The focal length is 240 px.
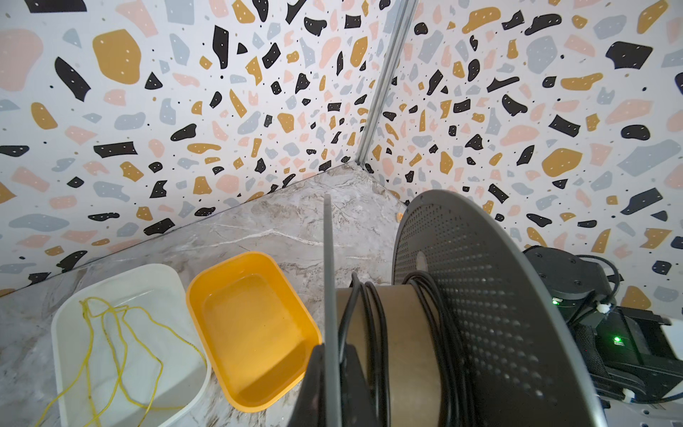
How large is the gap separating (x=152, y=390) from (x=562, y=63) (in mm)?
932

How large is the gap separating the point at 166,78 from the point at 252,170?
0.854 ft

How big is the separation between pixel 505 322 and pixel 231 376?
448 mm

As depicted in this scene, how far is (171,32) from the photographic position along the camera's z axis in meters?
0.36

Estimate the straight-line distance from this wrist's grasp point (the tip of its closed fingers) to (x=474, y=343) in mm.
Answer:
60

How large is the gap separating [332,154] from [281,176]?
20.3 centimetres

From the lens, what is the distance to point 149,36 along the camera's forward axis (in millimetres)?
348

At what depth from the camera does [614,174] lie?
1.602 ft

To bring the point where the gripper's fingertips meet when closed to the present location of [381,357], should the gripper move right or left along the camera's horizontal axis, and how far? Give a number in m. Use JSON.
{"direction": "right", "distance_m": 0.021}

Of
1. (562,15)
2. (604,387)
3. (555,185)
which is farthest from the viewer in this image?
(555,185)

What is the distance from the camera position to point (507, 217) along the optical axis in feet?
2.14

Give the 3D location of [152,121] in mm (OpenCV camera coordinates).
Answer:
(-320, -167, 414)

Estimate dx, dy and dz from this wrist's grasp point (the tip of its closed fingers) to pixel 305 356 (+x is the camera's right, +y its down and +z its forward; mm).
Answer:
(-59, 180, 357)

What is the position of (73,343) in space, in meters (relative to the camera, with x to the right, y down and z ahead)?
(-0.387, 0.162, 0.350)

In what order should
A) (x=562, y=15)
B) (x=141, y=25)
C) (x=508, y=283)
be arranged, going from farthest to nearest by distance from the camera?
(x=562, y=15) > (x=141, y=25) > (x=508, y=283)

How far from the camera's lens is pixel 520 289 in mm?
78

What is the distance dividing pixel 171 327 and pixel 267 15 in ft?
1.81

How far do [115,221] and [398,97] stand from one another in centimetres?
77.2

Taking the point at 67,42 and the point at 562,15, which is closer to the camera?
the point at 67,42

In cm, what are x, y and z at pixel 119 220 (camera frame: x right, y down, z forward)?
(-43.6, -0.9, 48.0)

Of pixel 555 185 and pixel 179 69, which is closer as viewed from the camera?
pixel 179 69

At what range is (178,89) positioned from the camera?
1.347 feet

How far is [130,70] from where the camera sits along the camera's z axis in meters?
0.36

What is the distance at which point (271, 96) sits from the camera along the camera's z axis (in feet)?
1.75

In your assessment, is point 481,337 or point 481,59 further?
point 481,59

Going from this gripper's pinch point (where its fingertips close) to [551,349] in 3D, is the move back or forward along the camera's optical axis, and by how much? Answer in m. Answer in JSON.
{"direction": "back", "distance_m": 0.026}

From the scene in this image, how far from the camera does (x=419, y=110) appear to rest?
0.71 metres
